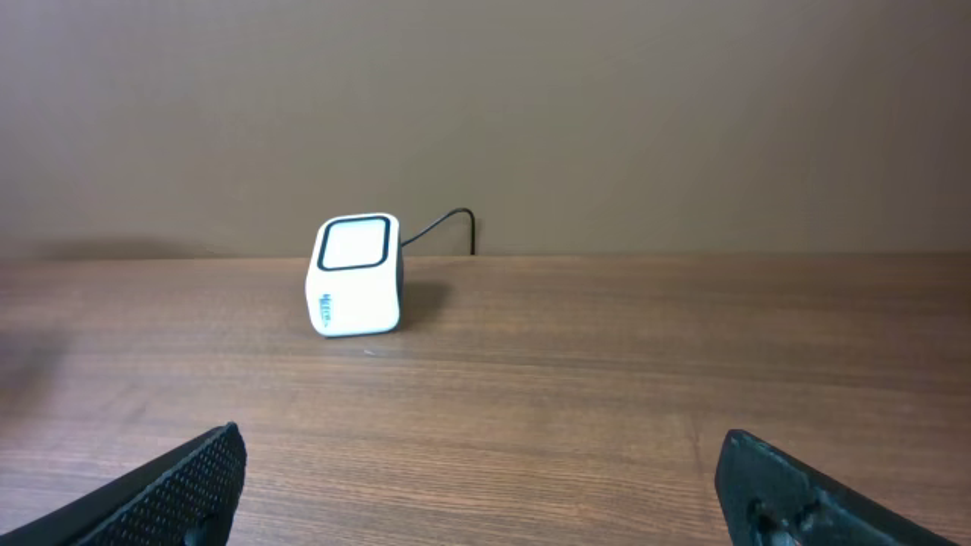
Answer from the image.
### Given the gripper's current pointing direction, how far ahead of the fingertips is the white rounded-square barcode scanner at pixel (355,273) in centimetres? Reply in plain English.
That'd be 36.5 cm.

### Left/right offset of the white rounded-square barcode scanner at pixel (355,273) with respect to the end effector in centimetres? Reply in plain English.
Estimate: 12.5 cm left.

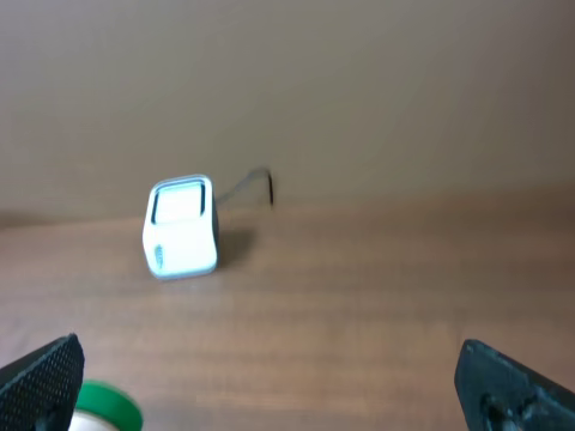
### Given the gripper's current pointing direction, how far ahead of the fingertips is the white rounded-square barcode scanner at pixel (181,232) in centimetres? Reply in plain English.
That'd be 35.7 cm.

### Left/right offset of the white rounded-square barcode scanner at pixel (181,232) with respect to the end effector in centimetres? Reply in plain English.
Estimate: 11.1 cm left.

